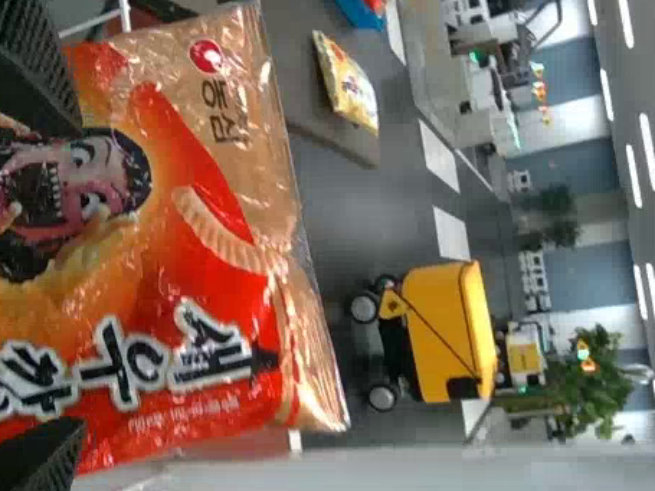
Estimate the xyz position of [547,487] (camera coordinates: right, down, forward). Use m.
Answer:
(0.065, 0.072, 0.165)

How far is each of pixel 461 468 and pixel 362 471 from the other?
0.033 metres

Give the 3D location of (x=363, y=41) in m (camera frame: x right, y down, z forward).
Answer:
(0.098, -0.565, 1.600)

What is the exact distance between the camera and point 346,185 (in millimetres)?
3577

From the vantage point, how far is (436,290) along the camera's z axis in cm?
301.8

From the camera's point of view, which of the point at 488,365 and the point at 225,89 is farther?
the point at 488,365

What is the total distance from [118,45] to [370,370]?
10.774 feet

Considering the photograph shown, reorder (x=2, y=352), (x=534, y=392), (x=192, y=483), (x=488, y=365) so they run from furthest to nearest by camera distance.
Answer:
(x=534, y=392) > (x=488, y=365) > (x=192, y=483) > (x=2, y=352)

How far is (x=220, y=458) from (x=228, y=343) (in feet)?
0.170

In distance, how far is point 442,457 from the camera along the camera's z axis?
0.594 feet

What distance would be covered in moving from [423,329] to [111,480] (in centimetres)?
293.6

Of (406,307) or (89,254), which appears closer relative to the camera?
(89,254)

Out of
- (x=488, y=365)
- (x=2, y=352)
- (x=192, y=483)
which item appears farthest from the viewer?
(x=488, y=365)

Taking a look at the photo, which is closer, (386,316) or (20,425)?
(20,425)

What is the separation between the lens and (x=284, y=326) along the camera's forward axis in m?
0.206

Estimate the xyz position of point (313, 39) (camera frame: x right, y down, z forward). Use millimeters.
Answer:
(-32, -448, 1256)

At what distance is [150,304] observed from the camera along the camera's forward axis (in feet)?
0.615

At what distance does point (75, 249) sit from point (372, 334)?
337.8 cm

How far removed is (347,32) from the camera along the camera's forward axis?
149.2 cm

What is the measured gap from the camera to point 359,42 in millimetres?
1556

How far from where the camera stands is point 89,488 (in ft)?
0.652

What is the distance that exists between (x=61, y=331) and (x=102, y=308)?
0.048ft

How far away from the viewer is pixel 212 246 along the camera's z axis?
0.649ft
